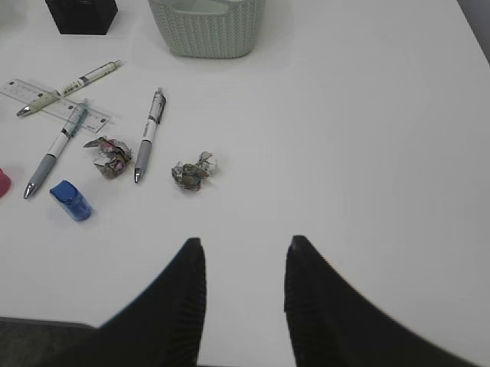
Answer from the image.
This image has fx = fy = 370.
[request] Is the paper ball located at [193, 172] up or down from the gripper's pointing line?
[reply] down
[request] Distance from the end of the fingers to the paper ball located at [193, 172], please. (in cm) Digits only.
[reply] 27.5
